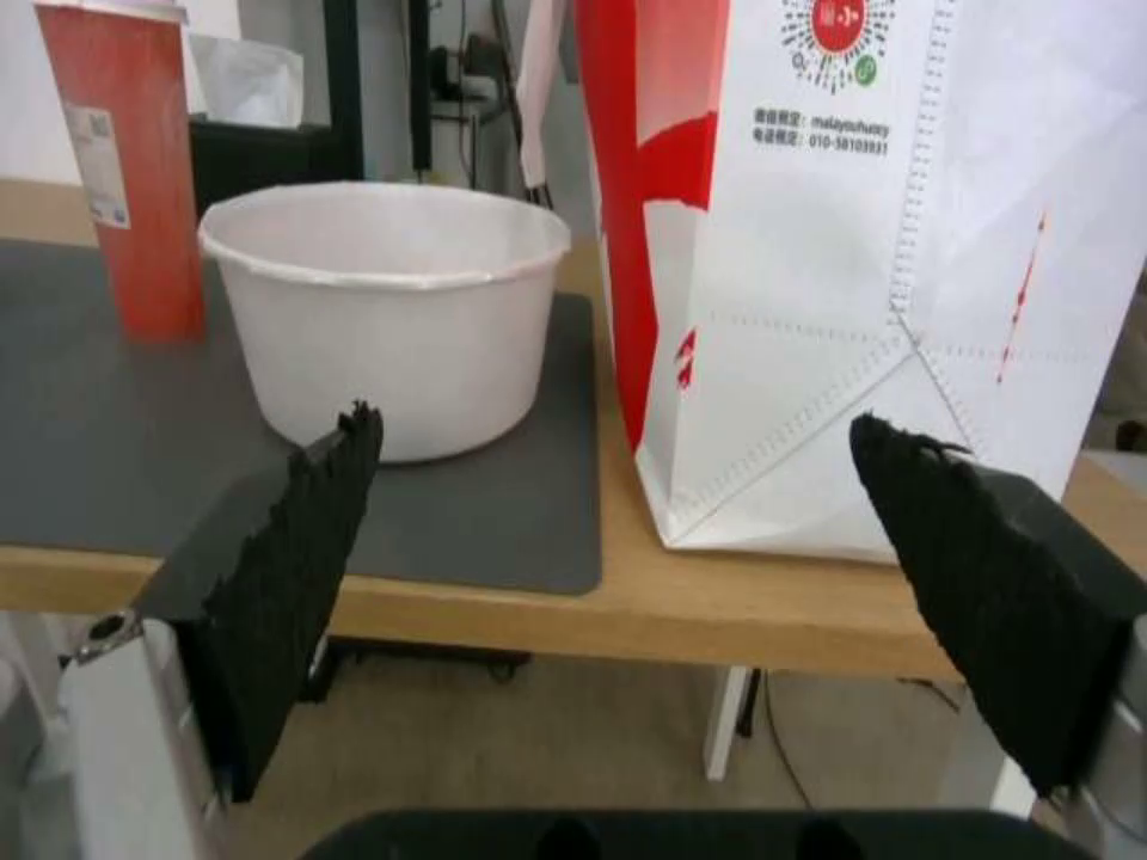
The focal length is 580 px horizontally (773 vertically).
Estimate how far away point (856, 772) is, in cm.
114.0
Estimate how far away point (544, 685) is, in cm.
125.3
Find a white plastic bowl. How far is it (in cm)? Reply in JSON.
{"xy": [396, 296], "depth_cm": 29.2}
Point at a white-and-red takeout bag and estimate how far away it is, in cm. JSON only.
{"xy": [873, 204], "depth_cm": 24.5}
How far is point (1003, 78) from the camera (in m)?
0.226
